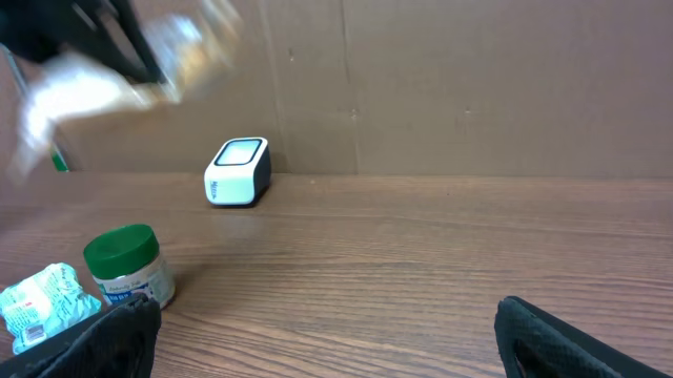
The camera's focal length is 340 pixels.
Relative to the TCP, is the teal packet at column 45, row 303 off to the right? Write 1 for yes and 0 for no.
0

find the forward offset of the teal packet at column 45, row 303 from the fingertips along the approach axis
213 millimeters ahead.

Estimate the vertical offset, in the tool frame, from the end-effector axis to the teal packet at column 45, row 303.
Go 202 millimeters down.

